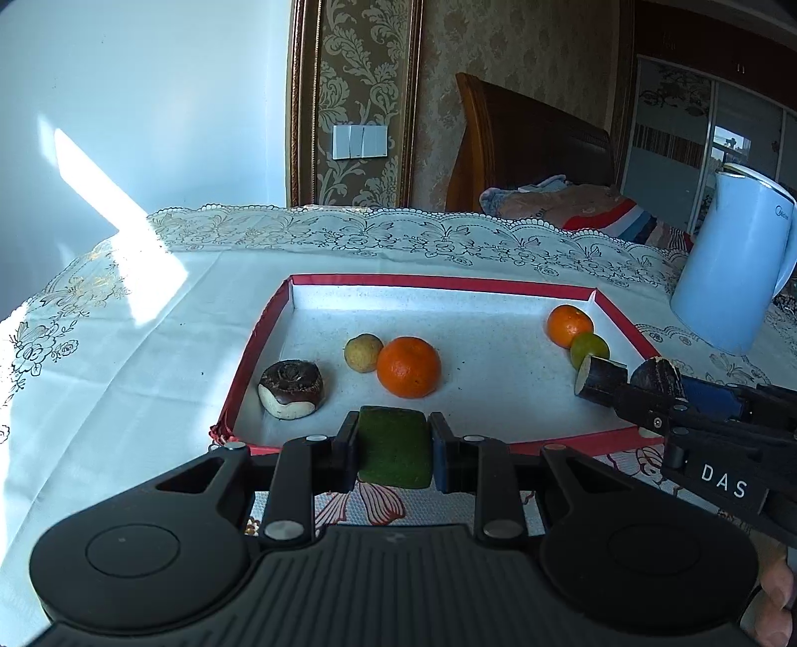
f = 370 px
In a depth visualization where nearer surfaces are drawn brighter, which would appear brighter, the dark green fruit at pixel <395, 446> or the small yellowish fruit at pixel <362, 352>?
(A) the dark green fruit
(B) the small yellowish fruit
(A) the dark green fruit
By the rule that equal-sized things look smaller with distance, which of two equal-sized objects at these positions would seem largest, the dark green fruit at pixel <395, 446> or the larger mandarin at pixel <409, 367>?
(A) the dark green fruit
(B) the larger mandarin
(A) the dark green fruit
